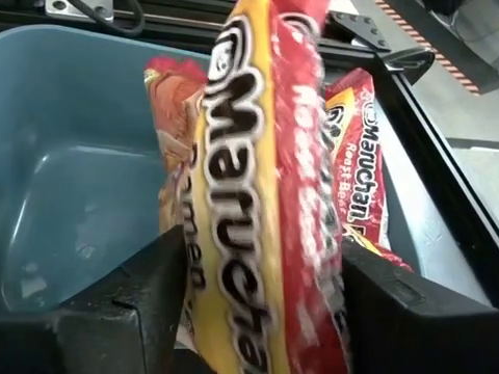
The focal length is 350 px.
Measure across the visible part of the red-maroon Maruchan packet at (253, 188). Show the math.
Physical size: about 3.3 cm
Endpoints: (184, 193), (330, 184)
Size in the image = sqrt((330 - 184)^2 + (193 - 184)^2) = 146 px
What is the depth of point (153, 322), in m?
0.068
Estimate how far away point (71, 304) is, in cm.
6.0
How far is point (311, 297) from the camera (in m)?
0.070
